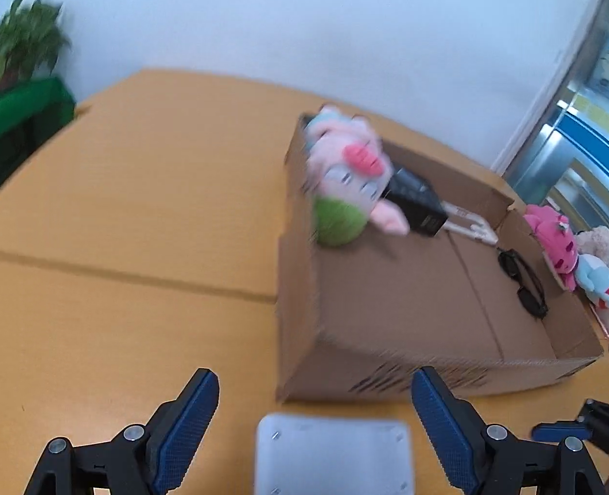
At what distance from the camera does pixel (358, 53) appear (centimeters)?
about 76.5 centimeters
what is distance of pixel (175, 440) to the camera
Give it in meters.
about 0.065 meters
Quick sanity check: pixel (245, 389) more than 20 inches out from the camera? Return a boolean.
false
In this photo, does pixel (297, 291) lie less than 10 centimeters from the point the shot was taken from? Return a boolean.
false
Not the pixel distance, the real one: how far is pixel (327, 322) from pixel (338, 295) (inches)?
about 1.3 inches
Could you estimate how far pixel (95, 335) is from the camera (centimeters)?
about 17.7 centimeters
